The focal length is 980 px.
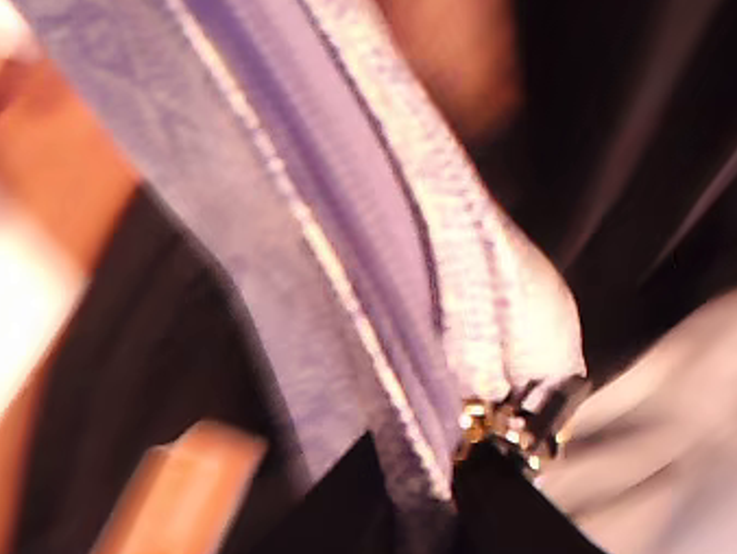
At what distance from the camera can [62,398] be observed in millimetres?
394

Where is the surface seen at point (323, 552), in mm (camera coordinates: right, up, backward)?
(-4, -26, -94)

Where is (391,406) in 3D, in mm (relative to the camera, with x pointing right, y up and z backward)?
(2, -14, -104)

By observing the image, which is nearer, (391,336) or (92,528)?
(391,336)

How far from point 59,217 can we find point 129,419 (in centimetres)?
8.8

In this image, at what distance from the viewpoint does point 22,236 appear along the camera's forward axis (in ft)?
1.257

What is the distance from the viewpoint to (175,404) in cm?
43.8

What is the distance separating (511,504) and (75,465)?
316mm

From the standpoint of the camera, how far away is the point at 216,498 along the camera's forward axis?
440 millimetres

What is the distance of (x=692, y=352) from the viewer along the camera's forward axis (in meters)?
0.497

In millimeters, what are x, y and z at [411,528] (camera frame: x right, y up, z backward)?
(5, -28, -109)

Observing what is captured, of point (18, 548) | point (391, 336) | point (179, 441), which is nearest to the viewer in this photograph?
point (391, 336)

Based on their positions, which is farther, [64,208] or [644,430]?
[644,430]

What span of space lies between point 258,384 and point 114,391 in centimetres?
9.0

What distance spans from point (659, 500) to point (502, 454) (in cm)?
44.5

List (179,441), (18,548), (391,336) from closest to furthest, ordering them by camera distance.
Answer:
(391,336) → (18,548) → (179,441)

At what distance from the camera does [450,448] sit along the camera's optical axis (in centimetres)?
10.7

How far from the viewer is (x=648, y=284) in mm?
525

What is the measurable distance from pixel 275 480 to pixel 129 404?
7.5 cm

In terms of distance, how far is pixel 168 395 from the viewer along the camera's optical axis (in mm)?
433

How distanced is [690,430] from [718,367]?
0.038 m

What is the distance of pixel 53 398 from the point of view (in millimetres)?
393

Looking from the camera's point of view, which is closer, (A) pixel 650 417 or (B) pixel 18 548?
(B) pixel 18 548
